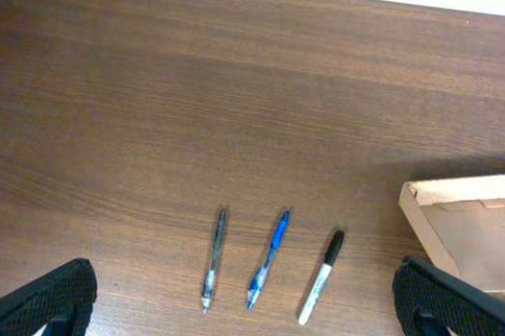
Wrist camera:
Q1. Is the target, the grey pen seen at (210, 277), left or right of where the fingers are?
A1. Left

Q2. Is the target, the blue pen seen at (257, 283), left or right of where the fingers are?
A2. Right

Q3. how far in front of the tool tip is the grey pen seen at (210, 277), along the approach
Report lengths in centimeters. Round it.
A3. 25 cm

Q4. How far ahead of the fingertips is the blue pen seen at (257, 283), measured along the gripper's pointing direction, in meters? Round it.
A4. 0.24 m

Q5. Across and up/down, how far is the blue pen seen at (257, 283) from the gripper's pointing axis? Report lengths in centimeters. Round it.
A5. Right 1 cm / down 27 cm

